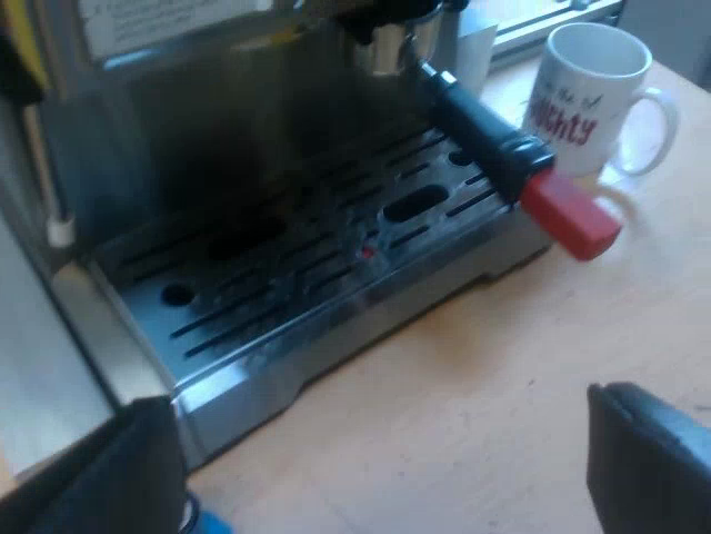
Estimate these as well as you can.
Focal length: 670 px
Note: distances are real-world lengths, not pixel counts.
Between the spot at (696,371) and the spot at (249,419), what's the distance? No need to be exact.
30 cm

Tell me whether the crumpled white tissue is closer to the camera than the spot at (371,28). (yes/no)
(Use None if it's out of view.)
None

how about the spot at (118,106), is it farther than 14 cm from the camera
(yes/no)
yes

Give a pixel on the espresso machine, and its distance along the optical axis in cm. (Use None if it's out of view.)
(222,122), 41 cm

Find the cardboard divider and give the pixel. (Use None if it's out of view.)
None

